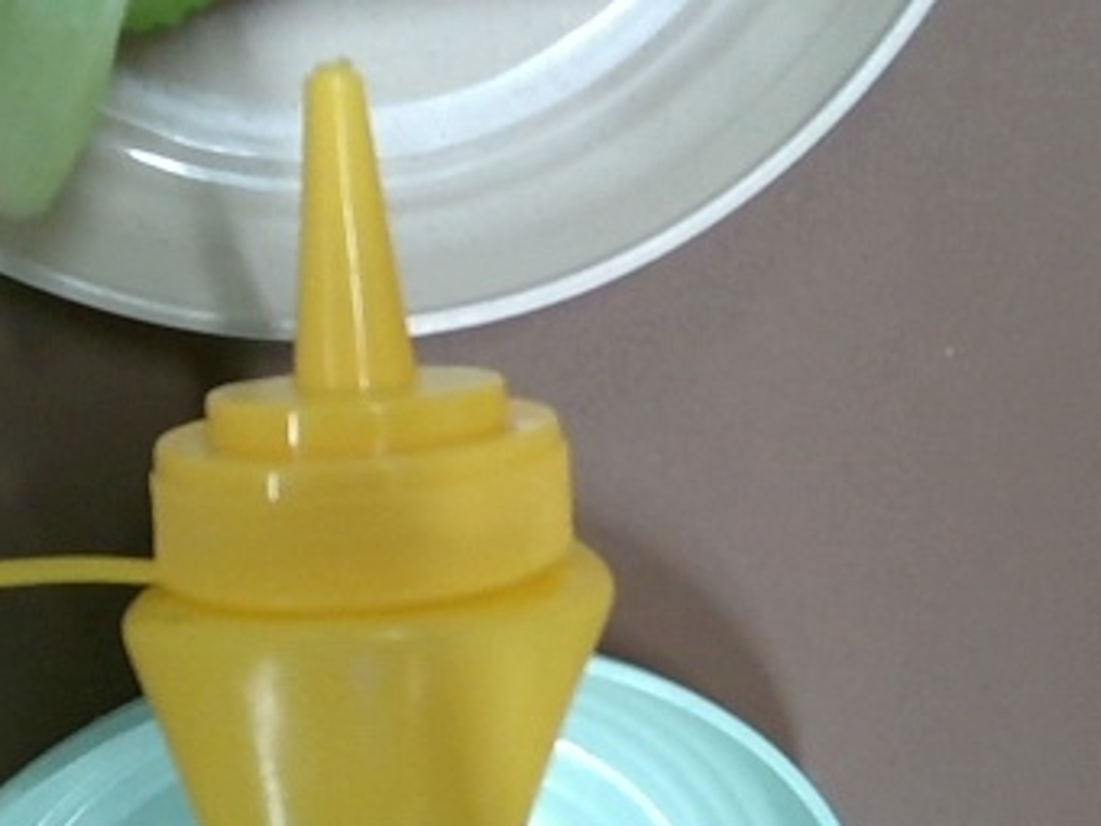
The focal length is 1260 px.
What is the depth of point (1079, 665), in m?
0.27
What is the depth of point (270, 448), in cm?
10.7
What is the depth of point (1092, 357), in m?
0.24
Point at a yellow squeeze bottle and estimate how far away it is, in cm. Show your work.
Position in the image: (364, 626)
Edges: (139, 599), (557, 729)
Size in the image = √((557 − 139)² + (729 − 599)²) = 438 px
Actual size ≈ 3.9 cm
Depth = focal length × actual size ÷ size in the image = 1260 × 3.9 ÷ 438 = 11.2 cm
